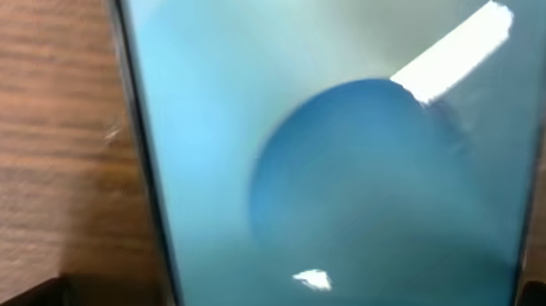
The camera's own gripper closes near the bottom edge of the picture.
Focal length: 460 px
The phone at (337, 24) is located 2.2 in from the end effector's fingertips.
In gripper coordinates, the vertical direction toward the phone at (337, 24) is up.
